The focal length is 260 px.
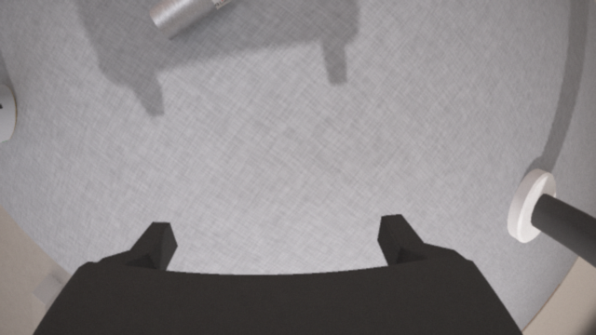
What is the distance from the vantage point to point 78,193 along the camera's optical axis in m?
0.16

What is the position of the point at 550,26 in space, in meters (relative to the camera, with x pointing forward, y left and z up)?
(0.168, -0.307, 0.172)

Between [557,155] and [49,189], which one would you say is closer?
[49,189]

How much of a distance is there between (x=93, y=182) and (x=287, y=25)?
18.4 centimetres

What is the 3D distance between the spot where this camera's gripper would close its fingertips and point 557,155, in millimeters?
372

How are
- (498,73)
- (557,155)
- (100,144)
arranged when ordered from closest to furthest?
1. (100,144)
2. (498,73)
3. (557,155)

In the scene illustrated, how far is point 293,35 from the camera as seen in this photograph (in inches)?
5.91

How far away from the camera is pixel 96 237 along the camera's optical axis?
0.550ft

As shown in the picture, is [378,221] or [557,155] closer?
[378,221]

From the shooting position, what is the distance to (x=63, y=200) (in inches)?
6.10

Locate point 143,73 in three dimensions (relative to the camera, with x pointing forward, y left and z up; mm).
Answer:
(143, 103, 63)

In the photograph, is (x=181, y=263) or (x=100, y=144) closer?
(x=100, y=144)

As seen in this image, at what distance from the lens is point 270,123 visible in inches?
6.44

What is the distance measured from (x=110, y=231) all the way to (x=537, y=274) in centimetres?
60.5

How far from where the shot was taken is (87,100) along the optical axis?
0.458ft

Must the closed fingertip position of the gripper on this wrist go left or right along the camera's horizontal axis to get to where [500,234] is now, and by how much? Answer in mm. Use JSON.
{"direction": "right", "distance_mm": 247}

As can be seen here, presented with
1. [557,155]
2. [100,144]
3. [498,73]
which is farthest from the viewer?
[557,155]

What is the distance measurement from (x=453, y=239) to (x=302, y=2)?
0.24 m

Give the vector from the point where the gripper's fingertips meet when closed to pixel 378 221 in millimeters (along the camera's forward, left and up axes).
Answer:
(83, -75, -12)

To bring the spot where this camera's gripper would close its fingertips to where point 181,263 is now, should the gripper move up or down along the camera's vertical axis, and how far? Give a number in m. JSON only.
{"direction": "down", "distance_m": 0.048}

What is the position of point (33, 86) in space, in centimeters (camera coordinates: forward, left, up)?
(12.5, 22.1, 6.8)

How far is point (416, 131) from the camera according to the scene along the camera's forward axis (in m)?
0.18

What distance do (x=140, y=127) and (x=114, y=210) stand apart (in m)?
0.07

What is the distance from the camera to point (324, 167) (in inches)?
6.94

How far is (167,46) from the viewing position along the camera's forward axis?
14.1 cm

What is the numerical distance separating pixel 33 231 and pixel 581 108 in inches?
28.11

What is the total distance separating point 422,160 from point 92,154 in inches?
10.03
